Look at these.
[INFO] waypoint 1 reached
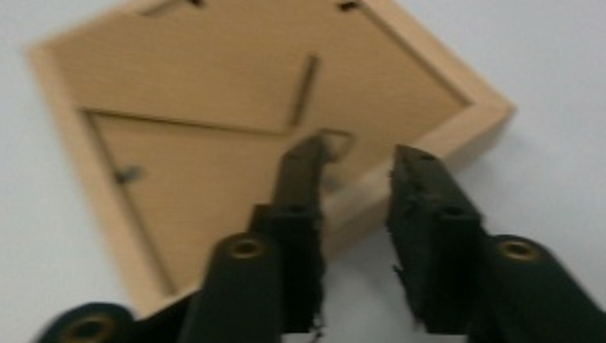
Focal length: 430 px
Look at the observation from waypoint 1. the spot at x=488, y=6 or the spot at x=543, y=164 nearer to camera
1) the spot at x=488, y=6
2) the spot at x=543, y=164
2)

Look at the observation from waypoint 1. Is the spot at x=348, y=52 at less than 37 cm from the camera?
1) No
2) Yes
2)

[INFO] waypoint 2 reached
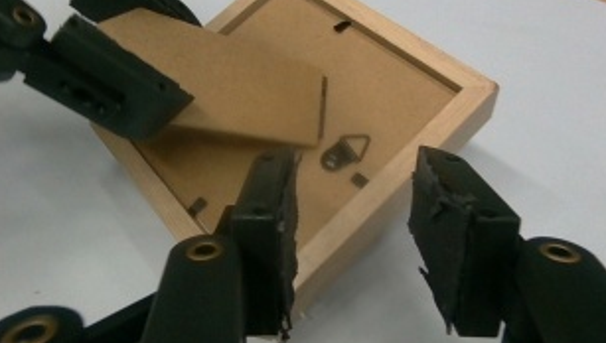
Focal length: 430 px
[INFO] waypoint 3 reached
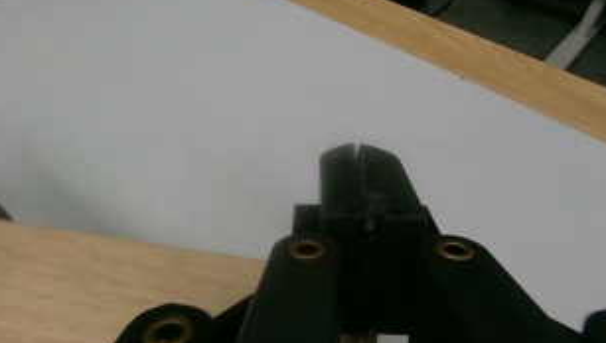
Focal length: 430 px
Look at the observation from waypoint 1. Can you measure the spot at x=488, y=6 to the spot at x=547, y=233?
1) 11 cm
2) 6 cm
1)

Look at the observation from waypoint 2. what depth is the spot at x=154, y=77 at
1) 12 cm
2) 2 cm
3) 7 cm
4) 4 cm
1)

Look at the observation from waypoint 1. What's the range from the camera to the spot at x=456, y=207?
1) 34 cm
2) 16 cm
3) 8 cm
3)

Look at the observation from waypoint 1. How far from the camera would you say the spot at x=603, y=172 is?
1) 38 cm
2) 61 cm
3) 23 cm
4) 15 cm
4)

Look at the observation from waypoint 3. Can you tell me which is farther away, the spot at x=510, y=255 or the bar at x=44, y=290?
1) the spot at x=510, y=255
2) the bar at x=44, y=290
1)

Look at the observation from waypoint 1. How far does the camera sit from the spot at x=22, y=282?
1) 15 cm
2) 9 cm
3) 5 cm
1)

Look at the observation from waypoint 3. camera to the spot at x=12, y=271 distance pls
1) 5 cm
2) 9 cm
2)

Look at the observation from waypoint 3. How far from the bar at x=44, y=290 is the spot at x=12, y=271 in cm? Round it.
1 cm.

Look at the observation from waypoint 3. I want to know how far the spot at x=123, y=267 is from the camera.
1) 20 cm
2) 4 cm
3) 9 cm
3)

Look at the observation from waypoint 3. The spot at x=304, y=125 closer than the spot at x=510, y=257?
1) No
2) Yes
1)

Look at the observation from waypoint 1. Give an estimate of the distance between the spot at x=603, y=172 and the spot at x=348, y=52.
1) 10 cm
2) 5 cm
1)

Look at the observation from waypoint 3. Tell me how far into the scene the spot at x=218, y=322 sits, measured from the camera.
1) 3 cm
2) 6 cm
2)

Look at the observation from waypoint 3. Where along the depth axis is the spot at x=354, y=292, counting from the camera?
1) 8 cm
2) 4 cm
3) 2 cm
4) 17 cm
1)

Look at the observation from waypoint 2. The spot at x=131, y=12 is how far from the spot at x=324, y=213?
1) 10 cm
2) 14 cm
1)

